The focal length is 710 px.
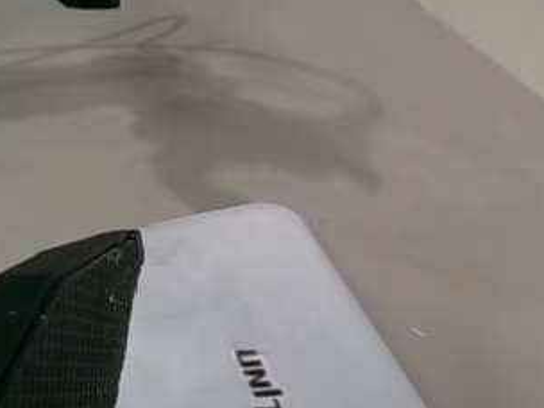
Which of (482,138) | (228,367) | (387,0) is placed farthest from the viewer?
(387,0)

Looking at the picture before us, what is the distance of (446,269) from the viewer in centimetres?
30.0

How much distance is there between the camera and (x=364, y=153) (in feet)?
1.255

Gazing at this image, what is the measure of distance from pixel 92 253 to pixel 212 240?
0.679 feet

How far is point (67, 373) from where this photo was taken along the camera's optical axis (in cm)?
7.5

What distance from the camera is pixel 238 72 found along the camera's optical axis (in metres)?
0.460

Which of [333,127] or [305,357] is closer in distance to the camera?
[305,357]

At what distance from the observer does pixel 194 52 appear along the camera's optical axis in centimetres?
47.9

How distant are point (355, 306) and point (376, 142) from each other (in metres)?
0.152

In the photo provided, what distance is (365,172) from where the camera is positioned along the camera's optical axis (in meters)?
0.366

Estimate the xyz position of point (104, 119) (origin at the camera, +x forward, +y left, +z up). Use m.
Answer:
(0.407, 0.094, 0.048)

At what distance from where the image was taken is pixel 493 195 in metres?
0.349

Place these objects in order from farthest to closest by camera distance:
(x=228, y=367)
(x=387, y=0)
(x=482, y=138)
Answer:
(x=387, y=0)
(x=482, y=138)
(x=228, y=367)

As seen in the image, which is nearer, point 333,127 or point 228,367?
point 228,367

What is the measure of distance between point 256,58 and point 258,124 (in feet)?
0.292

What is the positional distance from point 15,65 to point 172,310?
259mm

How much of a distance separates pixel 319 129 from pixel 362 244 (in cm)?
10.7

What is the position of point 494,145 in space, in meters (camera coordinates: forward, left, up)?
(0.391, -0.126, 0.033)

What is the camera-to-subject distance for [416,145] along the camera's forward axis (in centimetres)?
39.0

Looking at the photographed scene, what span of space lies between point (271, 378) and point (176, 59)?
0.948 feet

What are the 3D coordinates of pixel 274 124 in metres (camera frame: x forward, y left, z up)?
(0.408, -0.002, 0.046)

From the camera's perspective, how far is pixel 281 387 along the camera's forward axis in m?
0.229

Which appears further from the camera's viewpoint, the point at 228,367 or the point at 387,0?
the point at 387,0
